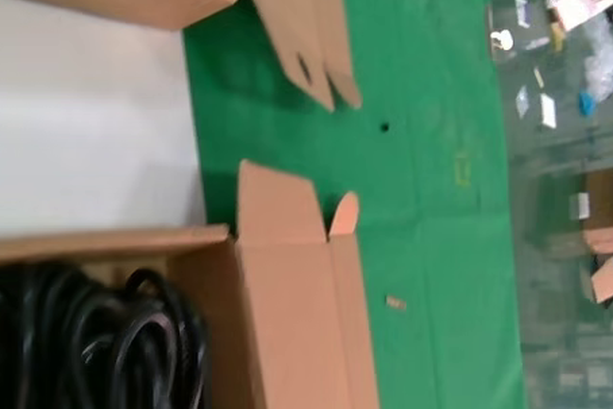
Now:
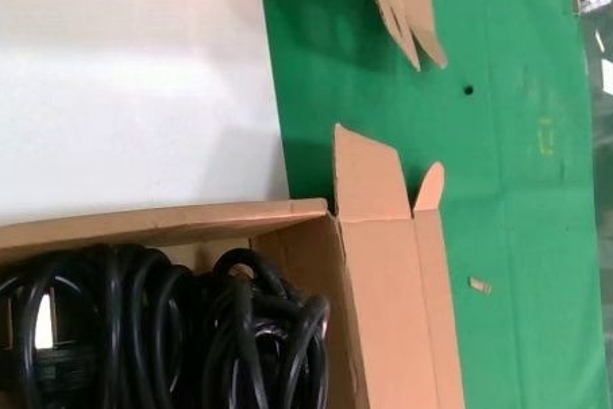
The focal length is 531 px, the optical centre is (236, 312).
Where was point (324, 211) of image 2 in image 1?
[225, 236]
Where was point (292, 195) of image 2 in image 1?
[207, 220]
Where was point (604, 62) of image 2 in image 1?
[543, 97]
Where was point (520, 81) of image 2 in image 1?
[436, 119]
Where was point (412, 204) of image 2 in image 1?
[327, 229]
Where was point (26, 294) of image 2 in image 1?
out of view
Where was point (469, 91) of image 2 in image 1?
[385, 128]
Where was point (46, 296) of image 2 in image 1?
out of view
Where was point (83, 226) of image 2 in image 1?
[2, 247]
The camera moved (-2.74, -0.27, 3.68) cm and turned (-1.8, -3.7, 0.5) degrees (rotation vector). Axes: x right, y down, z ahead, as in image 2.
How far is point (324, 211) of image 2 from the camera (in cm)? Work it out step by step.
Match in image 1: (225, 236)
Lens distortion: small
Without the rotation = (225, 236) rotated by (1.8, 3.7, -0.5) degrees = (259, 219)
Shift in x = 259 − 324 = -65 px
Pixels from centre = 259 − 236 = 23 px
Depth = (focal length × move right − pixels from centre × move ahead) ÷ shift = (531 × (-2.74) − 23 × 3.68) ÷ (-65) = (-1454.94 − 84.64) ÷ (-65) = -1539.58 ÷ (-65) = 23.7 cm
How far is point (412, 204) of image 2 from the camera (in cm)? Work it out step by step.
Match in image 1: (327, 229)
Lens distortion: small
Without the rotation = (327, 229) rotated by (1.8, 3.7, -0.5) degrees = (363, 210)
Shift in x = 363 − 412 = -49 px
Pixels from centre = 363 − 236 = 127 px
Depth = (focal length × move right − pixels from centre × move ahead) ÷ shift = (531 × (-2.74) − 127 × 3.68) ÷ (-49) = (-1454.94 − 467.36) ÷ (-49) = -1922.3 ÷ (-49) = 39.2 cm
